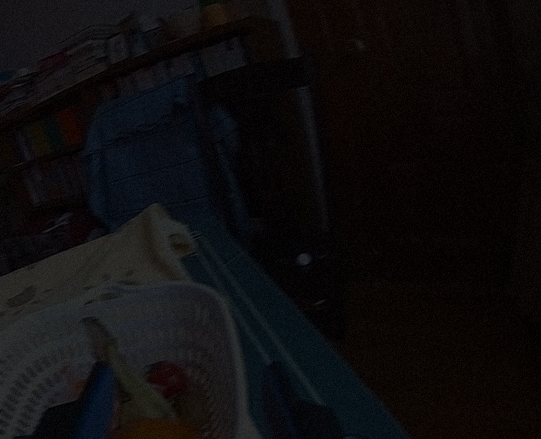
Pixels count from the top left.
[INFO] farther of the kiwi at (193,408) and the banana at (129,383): kiwi
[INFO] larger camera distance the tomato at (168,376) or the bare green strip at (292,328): bare green strip
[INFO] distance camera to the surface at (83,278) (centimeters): 39.6
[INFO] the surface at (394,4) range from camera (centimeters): 117.3
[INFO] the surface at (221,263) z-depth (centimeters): 42.6
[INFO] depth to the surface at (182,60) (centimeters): 134.9
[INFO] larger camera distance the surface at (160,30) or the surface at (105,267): surface at (160,30)
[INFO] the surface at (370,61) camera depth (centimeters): 128.8
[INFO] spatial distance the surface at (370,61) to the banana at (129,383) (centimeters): 136.8
